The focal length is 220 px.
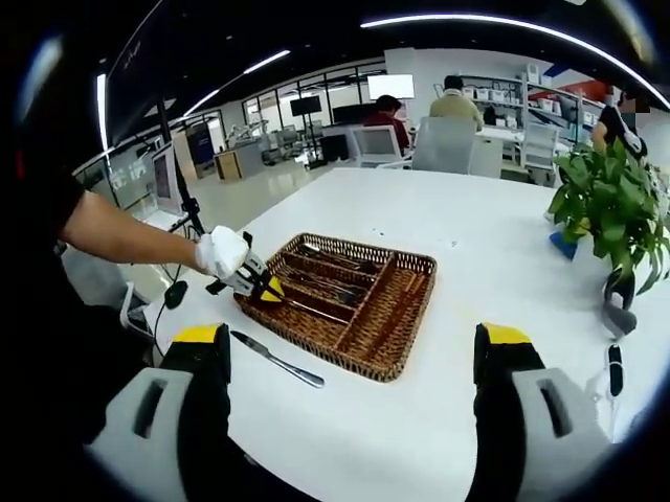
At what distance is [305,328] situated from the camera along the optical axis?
14.95 inches

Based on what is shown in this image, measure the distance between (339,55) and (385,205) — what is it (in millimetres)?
5478

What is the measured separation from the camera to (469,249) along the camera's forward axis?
508mm

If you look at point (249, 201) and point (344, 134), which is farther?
point (344, 134)

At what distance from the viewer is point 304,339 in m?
0.32

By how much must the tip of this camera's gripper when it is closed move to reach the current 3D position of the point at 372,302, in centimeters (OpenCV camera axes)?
(3.6, 6.8, 26.3)

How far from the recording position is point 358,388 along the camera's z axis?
0.890 feet

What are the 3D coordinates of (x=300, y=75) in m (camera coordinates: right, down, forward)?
(-1.225, -4.336, 4.793)

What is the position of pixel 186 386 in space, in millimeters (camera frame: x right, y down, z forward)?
(-55, 52, 48)

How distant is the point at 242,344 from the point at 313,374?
160 mm

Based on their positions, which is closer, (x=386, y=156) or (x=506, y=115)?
(x=386, y=156)

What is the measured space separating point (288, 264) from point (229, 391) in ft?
1.10

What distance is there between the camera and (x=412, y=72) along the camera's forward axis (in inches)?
147.85

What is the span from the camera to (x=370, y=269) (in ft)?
1.62

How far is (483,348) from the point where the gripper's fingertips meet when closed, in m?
0.07

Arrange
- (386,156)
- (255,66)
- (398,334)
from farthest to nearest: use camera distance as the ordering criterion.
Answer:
(255,66)
(386,156)
(398,334)

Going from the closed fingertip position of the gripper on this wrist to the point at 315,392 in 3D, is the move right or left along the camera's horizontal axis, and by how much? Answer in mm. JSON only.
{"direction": "left", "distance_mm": 58}

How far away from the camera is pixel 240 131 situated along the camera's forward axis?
4.79 metres

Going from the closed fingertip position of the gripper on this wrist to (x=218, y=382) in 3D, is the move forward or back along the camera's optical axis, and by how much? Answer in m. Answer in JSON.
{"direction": "back", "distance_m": 0.067}

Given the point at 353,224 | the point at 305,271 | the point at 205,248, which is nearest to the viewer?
the point at 205,248

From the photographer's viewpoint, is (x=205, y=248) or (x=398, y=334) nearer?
(x=205, y=248)

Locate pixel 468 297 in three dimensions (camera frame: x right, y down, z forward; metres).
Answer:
(0.244, 0.124, 0.382)

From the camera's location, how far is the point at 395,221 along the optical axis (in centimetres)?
68.4

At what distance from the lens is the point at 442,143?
126.0 centimetres

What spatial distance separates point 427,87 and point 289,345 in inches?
203.90

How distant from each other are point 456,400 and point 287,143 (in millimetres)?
5738

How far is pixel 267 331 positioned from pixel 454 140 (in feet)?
4.61
